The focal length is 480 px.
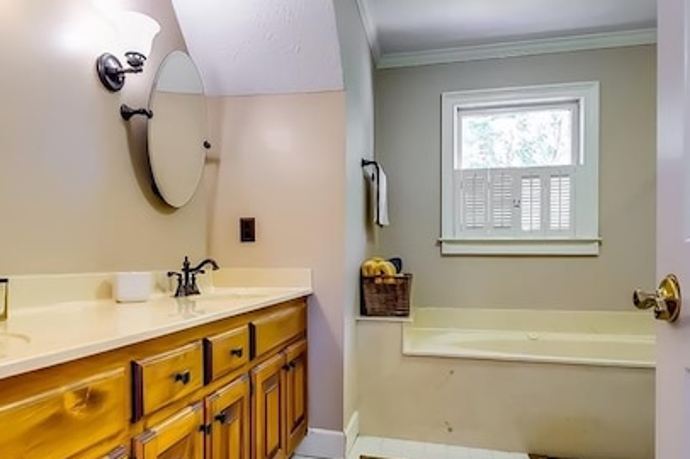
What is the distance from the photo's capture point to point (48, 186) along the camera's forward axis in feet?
4.49

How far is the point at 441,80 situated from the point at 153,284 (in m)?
2.49

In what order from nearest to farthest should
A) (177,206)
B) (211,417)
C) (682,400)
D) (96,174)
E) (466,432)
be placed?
(682,400)
(211,417)
(96,174)
(177,206)
(466,432)

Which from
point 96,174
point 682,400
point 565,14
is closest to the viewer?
point 682,400

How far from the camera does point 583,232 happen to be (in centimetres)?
323

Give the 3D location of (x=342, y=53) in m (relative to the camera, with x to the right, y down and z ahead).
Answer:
(-0.02, -0.78, 2.22)

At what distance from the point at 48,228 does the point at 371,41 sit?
7.90 ft

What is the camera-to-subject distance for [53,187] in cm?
139

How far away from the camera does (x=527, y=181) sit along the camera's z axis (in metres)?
3.32

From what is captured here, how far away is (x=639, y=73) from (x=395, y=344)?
7.71 feet

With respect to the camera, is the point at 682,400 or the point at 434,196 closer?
the point at 682,400

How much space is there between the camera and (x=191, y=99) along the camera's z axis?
212 centimetres

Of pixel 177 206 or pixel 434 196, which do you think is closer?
pixel 177 206

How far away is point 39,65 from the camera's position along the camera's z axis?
1.36m

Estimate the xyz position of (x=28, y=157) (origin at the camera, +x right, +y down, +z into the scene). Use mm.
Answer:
(-885, -198, 1301)

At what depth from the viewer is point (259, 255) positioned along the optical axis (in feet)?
7.56

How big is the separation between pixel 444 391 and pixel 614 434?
31.0 inches

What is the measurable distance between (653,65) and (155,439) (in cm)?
356

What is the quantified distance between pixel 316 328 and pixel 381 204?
1026mm

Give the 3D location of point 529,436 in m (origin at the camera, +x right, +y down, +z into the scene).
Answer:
(0.90, 1.02, 2.33)

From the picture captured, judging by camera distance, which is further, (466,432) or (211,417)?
(466,432)

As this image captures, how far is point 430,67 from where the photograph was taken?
3.48m

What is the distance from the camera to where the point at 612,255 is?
318cm
